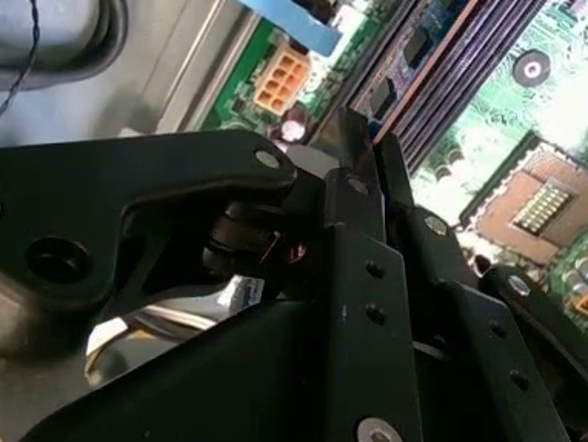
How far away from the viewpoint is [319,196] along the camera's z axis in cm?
11.9

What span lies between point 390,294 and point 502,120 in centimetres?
12.7

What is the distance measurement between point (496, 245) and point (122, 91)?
0.471 feet

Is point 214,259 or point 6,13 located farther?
point 6,13

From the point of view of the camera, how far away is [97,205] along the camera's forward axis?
3.15 inches

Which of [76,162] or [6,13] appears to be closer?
[76,162]

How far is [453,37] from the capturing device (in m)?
0.171

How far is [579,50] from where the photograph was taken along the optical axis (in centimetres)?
18.0

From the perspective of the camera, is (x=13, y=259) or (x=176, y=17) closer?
(x=13, y=259)

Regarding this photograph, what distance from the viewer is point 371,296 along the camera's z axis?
85mm

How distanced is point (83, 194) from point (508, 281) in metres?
0.078

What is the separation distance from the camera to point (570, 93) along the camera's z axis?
0.188 metres

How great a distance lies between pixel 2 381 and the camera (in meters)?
0.067

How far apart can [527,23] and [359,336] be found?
13.1 centimetres

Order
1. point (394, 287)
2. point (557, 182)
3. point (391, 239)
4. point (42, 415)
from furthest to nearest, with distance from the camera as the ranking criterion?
point (557, 182) > point (391, 239) > point (394, 287) > point (42, 415)

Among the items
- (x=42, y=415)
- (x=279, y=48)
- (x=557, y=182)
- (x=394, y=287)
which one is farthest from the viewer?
(x=557, y=182)

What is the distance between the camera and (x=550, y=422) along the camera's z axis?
0.077 metres

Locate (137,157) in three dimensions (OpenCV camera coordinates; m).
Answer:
(-0.023, -0.010, 0.093)

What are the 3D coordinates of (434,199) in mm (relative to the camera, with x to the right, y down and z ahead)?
(50, -8, 213)

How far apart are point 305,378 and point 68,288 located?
2.9cm

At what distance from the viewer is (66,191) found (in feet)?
0.260

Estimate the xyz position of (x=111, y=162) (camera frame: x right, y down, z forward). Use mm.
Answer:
(-26, -9, 89)

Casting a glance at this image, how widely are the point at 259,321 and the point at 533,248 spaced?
0.167 meters
